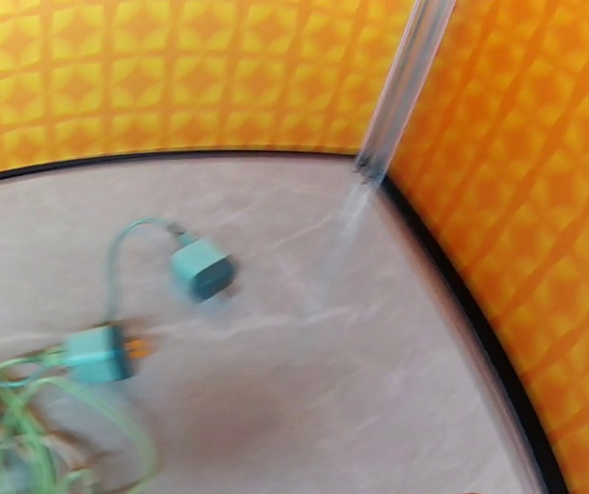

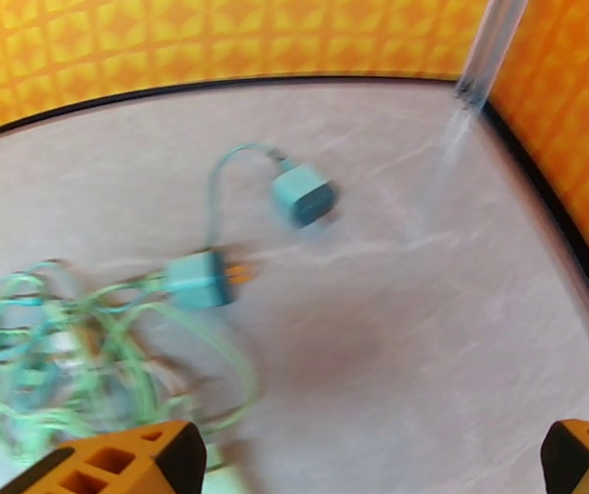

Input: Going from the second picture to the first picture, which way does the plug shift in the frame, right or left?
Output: Left.
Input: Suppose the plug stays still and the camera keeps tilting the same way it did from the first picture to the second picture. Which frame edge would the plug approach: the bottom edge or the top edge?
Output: The top edge.
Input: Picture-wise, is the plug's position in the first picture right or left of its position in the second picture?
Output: Left.
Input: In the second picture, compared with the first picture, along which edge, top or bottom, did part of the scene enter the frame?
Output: Bottom.
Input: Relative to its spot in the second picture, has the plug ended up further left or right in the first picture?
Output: Left.
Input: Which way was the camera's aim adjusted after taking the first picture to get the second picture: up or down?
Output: Down.
